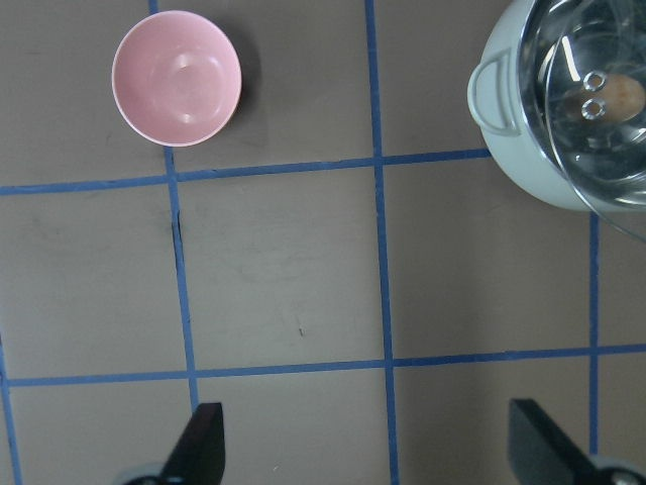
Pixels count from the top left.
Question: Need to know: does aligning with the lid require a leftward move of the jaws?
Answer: nope

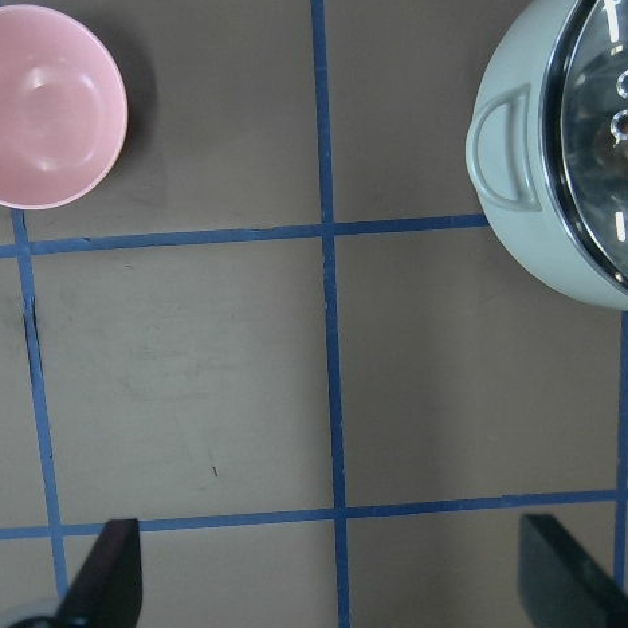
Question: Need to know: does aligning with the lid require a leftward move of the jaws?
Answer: nope

